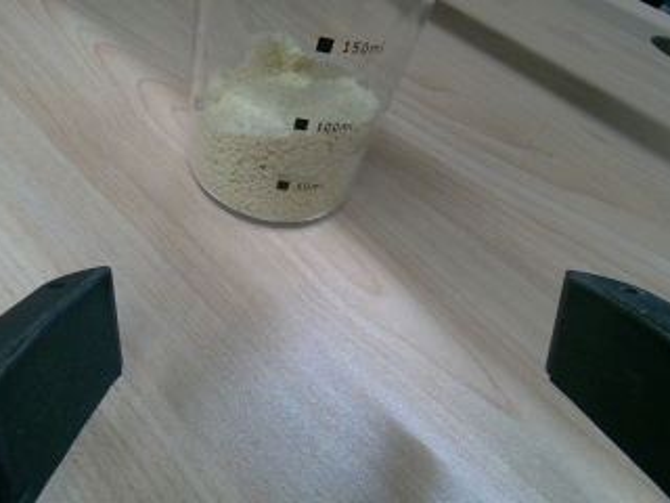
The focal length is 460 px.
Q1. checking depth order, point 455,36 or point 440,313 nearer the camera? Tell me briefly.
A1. Point 440,313 is the nearer one.

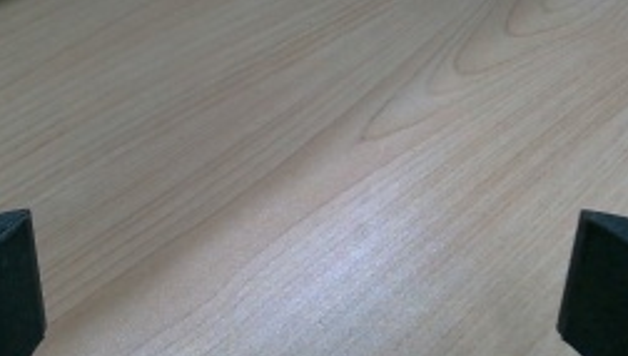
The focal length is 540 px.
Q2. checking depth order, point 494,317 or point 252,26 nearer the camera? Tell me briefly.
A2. Point 494,317 is the nearer one.

